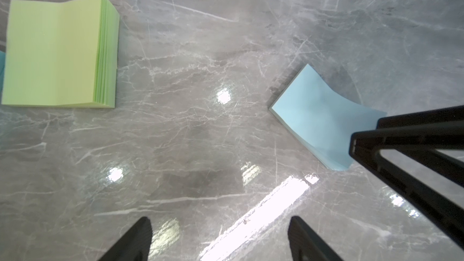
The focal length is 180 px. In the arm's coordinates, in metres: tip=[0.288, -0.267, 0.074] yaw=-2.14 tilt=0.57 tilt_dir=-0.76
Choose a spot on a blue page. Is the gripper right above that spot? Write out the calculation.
Blue page: at (318, 115)
Going straight down, the gripper lands at: (213, 194)
Error right in the image ~ 0.094 m
Error up in the image ~ 0.063 m
Image right, in the arm's axes = (cos(yaw), sin(yaw)) = (cos(-2.14), sin(-2.14)) = (-0.539, -0.842)
Image up, in the arm's axes = (-sin(yaw), cos(yaw)) = (0.842, -0.539)
Move = error right * image right + error up * image up = 0.094 * (-0.539, -0.842) + 0.063 * (0.842, -0.539) = (0.002, -0.113) m
Target = tip + move = (0.288, -0.267) + (0.002, -0.113) = (0.290, -0.380) m
Length of the move = sqrt(0.002**2 + (-0.113)**2) = 0.113 m
Lined up (within 0.02 m)? 0.113 >= 0.02, so no
